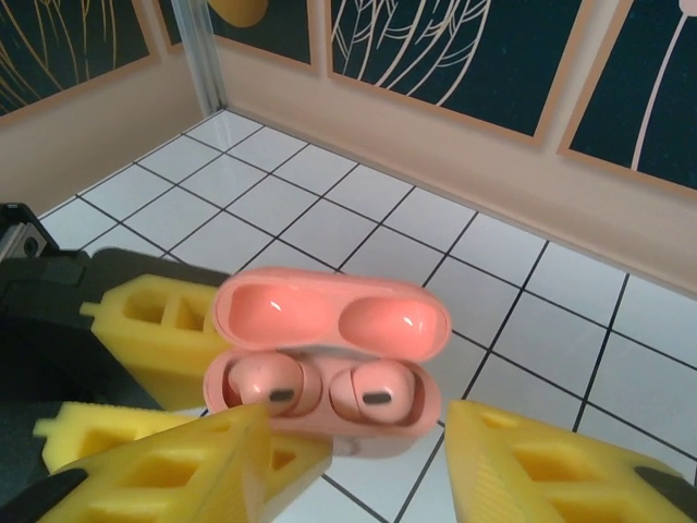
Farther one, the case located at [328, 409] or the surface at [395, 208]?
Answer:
surface at [395, 208]
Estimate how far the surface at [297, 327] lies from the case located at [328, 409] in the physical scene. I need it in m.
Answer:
0.021
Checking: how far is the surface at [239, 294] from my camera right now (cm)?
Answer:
10.5
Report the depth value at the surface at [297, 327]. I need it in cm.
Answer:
11.0
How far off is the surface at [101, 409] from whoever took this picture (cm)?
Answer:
9.4
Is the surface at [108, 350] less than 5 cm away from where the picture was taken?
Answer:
no
